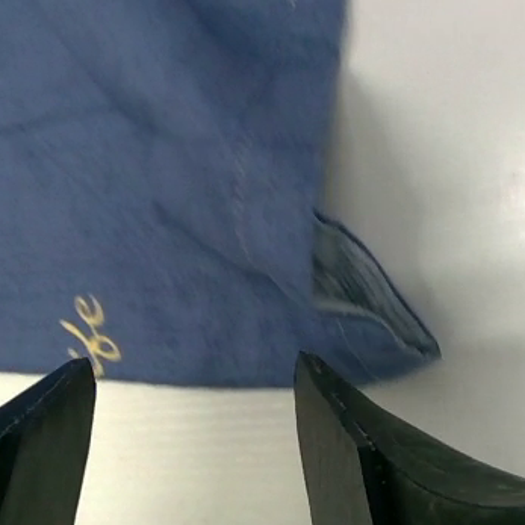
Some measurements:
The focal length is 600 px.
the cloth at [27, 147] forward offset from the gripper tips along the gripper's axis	13.0 centimetres
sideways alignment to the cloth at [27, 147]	7.4 centimetres left
